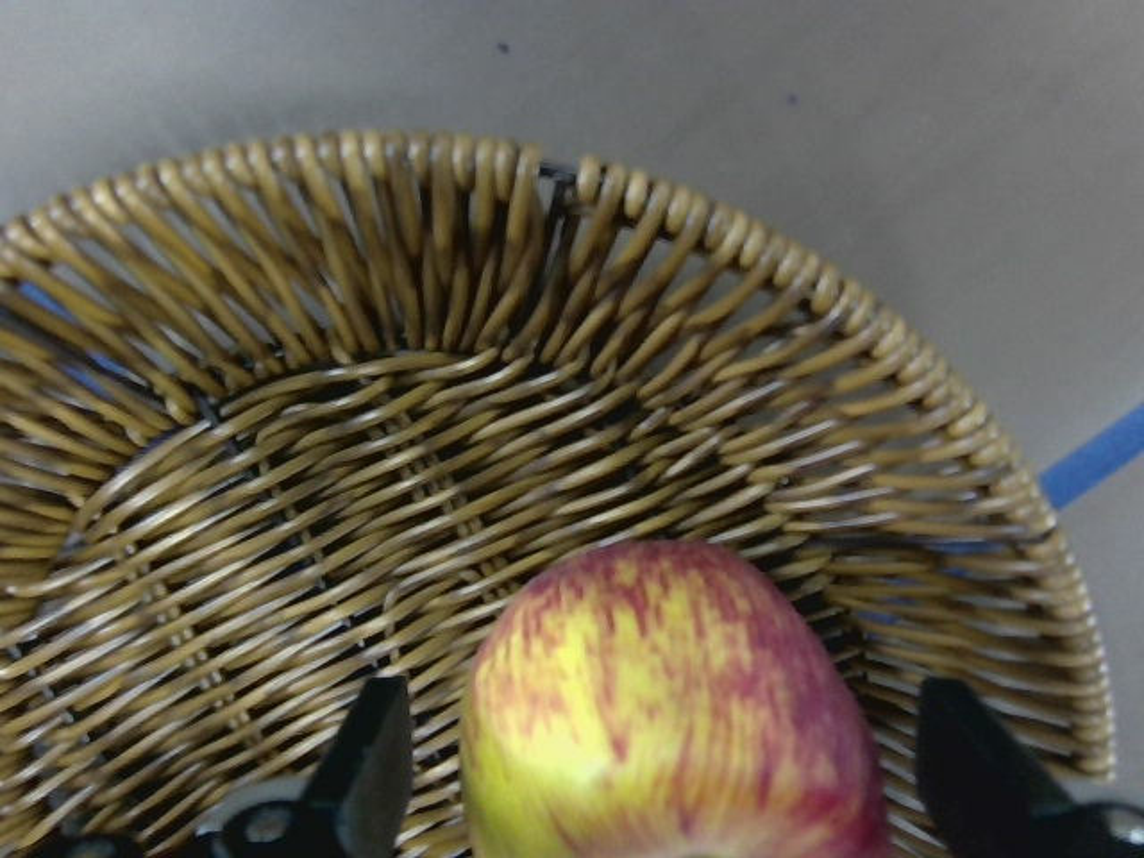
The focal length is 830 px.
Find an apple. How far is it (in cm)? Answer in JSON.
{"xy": [665, 689], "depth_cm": 11.3}
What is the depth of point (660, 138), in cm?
14.5
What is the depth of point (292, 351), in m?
0.147
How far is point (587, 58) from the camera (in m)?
0.141
